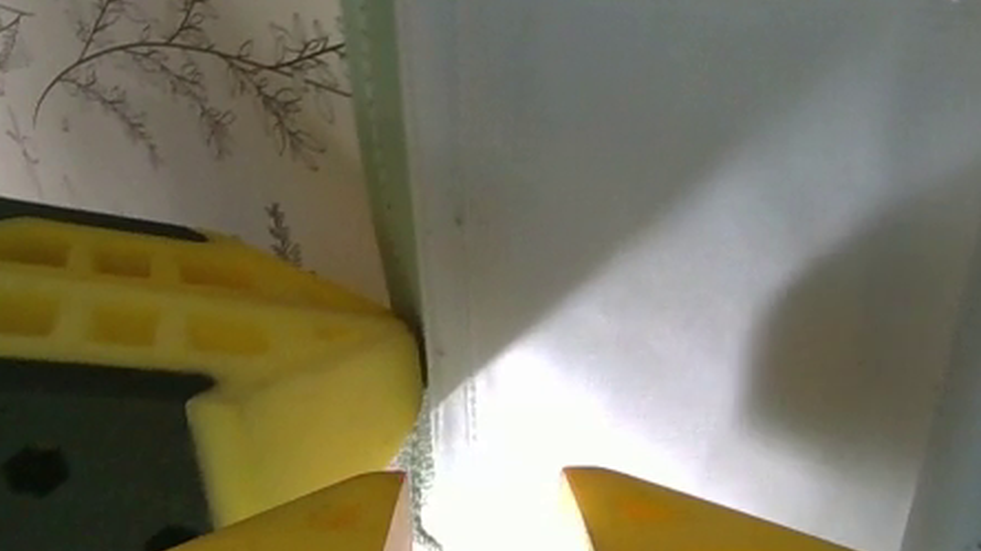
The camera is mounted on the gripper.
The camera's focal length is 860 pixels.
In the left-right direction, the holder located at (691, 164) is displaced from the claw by 2cm to the right.
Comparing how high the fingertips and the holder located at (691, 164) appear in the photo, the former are lower.
